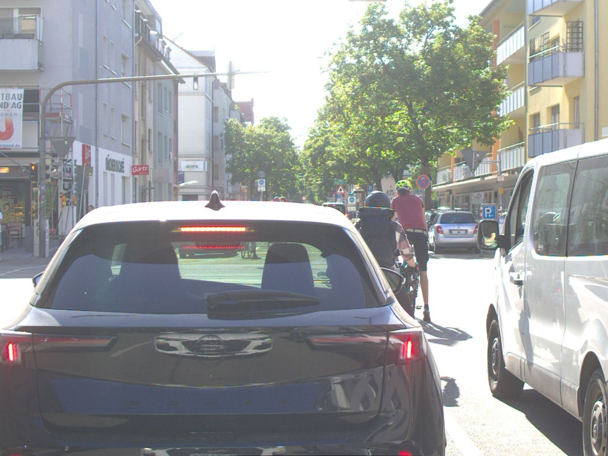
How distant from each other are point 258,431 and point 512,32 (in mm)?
68106

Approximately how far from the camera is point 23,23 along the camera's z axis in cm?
4707

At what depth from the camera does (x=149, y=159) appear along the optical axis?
66.1m

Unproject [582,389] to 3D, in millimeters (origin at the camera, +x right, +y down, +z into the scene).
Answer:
(1580, 912, 7389)

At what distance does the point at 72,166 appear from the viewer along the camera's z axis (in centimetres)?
4681

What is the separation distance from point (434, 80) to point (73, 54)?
14.7 meters

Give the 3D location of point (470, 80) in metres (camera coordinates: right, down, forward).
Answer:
(6.77, -5.95, 52.96)

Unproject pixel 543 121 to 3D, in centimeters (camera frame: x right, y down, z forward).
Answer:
(1086, -479, 5891)

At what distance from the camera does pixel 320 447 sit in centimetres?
456

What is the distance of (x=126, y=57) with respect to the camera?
57.3 meters

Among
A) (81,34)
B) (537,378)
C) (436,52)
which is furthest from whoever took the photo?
(436,52)

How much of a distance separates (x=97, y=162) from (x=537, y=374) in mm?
40935

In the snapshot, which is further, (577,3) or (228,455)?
(577,3)

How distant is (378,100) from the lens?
54.9 metres

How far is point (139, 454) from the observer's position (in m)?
4.49

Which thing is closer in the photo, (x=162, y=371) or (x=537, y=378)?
(x=162, y=371)

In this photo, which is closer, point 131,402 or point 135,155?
point 131,402

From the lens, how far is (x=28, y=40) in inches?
1793

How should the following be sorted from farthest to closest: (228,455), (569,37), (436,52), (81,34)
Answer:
1. (436,52)
2. (569,37)
3. (81,34)
4. (228,455)

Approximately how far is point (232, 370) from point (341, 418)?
0.41 metres

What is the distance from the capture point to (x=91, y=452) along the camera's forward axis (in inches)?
178

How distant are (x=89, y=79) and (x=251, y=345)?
1733 inches

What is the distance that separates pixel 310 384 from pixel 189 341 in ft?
1.47
